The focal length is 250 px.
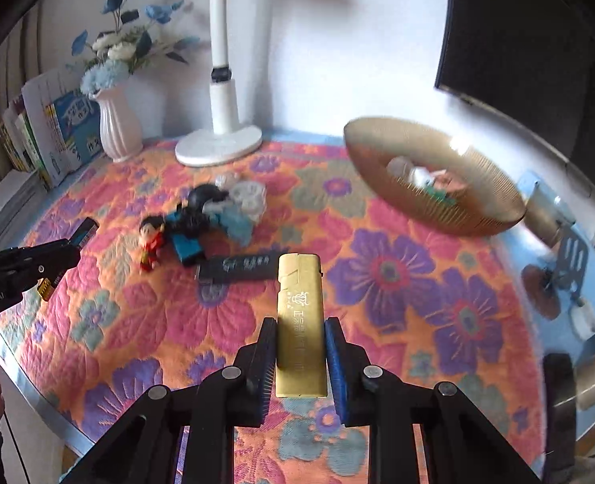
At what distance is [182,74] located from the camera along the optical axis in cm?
39.7

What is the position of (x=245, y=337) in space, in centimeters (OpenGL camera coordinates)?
(-3.9, -7.1, -17.2)

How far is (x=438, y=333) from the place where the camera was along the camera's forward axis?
0.574 feet

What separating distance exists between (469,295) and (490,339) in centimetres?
5.1

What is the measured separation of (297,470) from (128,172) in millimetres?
473

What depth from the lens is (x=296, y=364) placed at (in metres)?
0.103

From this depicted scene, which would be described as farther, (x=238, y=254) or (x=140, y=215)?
(x=140, y=215)

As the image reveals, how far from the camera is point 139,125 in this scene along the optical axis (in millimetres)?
392

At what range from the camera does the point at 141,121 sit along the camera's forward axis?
476mm

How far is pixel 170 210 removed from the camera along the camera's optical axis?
10.95 inches

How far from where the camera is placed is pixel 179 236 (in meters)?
0.226

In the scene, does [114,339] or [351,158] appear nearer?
[114,339]

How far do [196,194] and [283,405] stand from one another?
22.2cm

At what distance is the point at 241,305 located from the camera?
19.2 centimetres

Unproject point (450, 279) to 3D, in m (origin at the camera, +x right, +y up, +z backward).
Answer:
(0.157, -0.035, -0.216)

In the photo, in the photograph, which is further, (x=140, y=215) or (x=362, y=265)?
(x=140, y=215)

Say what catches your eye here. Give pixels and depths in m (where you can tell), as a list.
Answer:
- white vase (119,127): 0.345 m
- gold ribbed bowl (435,179): 0.321 m
- black lighter (239,269): 0.205 m
- gold lighter (301,323): 0.113 m
- dark screen (535,59)

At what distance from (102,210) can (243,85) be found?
1.155ft
